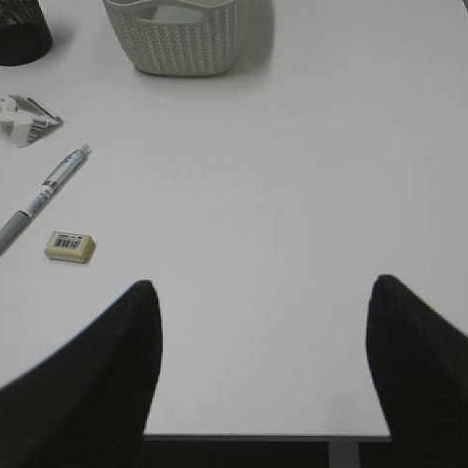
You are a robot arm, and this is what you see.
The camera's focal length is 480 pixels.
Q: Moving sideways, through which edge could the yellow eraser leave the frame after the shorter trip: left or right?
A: left
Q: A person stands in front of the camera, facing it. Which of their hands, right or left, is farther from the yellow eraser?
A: left
